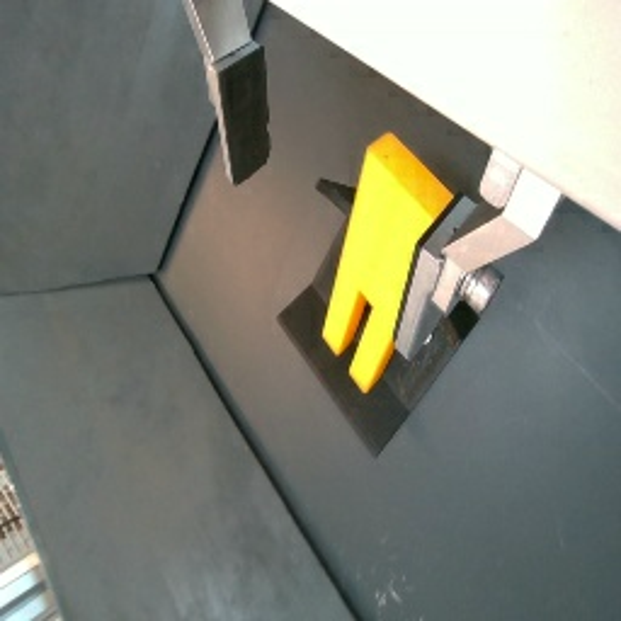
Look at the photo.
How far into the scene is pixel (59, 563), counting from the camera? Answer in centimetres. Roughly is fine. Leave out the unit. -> 36
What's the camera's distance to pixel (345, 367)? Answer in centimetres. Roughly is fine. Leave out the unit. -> 31
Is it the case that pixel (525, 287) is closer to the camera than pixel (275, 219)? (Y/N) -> Y.
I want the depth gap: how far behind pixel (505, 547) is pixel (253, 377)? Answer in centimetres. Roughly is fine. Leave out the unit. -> 12
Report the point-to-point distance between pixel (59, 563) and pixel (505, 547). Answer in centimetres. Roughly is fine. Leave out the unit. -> 40
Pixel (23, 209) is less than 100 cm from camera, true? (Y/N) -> Y.
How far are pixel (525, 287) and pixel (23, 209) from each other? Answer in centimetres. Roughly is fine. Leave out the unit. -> 50
